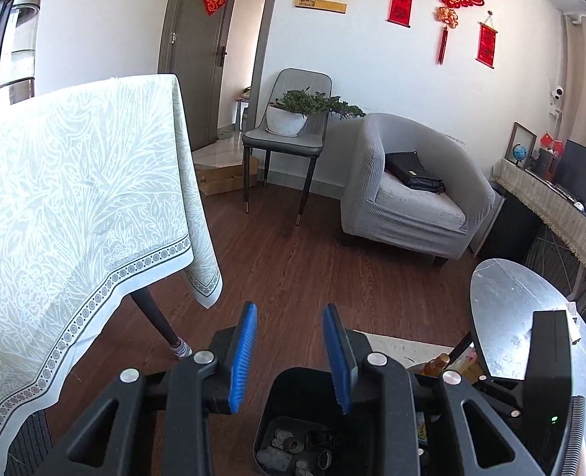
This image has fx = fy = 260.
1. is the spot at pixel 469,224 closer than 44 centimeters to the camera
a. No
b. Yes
a
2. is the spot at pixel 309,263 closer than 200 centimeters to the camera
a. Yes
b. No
a
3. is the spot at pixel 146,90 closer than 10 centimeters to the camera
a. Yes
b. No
b
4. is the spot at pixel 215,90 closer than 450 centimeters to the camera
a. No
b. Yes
b
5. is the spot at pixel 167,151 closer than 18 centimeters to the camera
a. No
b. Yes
a
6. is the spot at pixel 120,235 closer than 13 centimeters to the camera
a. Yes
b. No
b
